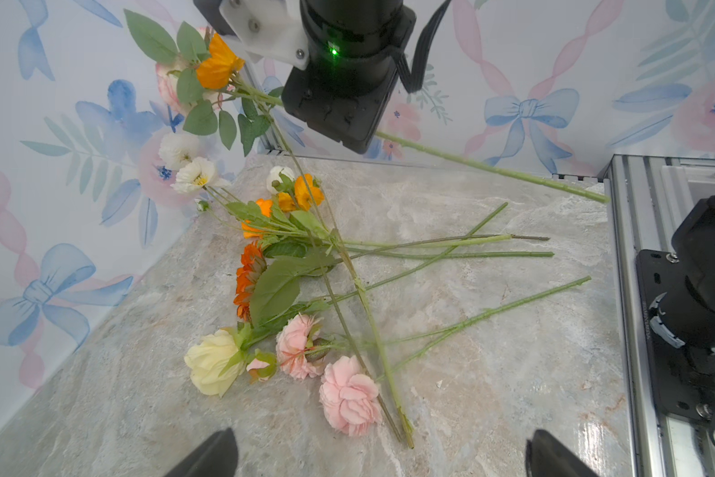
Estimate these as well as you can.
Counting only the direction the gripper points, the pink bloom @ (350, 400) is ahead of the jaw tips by 6.1 inches.
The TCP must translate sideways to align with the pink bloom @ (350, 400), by 1.0 inches left.
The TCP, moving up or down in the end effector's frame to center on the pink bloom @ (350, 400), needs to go 6.0 inches down.
